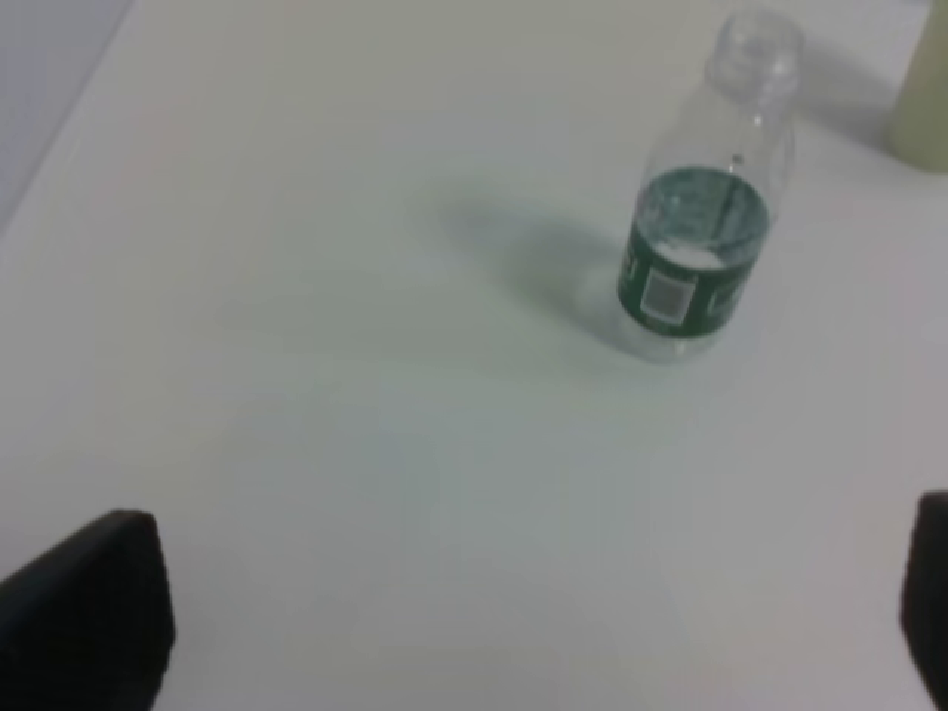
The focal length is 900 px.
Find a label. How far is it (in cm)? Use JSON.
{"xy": [705, 214], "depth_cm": 36.2}
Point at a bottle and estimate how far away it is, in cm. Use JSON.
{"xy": [719, 171], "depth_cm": 35.3}
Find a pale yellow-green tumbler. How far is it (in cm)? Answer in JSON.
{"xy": [920, 119], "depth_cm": 50.2}
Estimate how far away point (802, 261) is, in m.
0.479
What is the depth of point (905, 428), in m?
0.411
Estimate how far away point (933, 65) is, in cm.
47.7
